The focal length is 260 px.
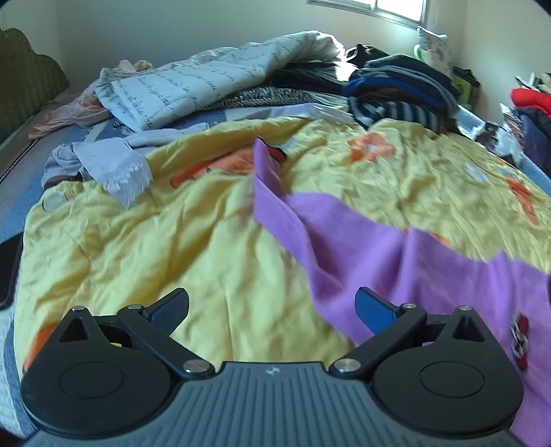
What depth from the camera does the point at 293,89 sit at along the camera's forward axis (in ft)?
2.175

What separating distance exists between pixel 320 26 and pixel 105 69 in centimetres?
152.2

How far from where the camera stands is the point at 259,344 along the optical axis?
0.184 meters

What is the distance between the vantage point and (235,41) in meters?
1.384

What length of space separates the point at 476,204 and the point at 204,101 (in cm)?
63.1

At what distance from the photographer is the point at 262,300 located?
21.0 cm

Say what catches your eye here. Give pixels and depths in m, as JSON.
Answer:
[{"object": "white fringed cloth", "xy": [117, 169], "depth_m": 0.329}, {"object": "crumpled cuff", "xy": [272, 155], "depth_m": 0.345}, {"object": "pale quilted blanket", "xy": [207, 86], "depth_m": 0.587}]

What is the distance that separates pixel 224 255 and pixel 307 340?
0.368 feet

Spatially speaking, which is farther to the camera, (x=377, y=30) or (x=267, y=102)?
(x=377, y=30)

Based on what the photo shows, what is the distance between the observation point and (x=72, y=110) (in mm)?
594

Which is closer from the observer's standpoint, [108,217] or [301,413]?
[301,413]

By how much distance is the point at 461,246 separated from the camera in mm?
254

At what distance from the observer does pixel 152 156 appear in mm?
333

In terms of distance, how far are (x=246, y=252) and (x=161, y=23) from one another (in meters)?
1.769

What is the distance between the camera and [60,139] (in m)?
0.557

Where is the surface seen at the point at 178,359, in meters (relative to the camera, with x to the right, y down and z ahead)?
(-0.025, 0.035, 0.059)

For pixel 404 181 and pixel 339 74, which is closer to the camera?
pixel 404 181

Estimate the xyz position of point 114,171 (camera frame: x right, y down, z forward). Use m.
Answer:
(-0.236, -0.087, 0.328)
